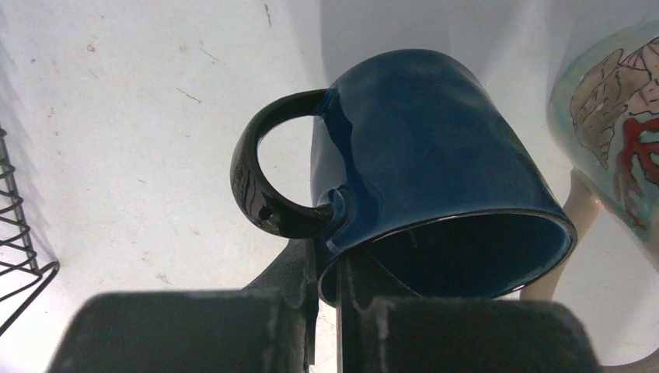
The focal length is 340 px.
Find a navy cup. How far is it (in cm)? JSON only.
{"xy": [433, 198], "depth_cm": 9.5}
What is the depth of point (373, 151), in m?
0.108
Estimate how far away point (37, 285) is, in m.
0.311
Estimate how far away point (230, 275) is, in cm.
27.9
